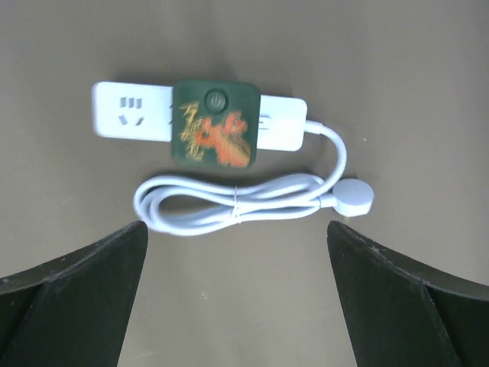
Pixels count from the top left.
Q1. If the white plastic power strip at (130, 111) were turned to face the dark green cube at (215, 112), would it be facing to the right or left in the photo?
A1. right

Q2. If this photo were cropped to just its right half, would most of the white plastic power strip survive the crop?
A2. no

